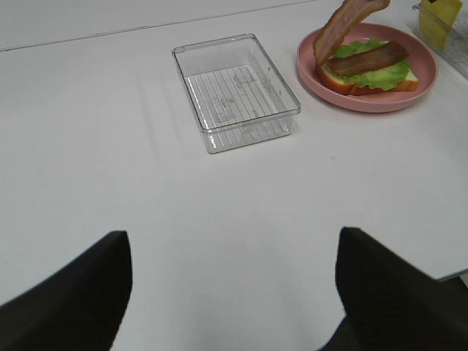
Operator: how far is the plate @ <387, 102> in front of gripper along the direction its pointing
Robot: Roughly 39.0cm.
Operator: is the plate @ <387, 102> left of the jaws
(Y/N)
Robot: N
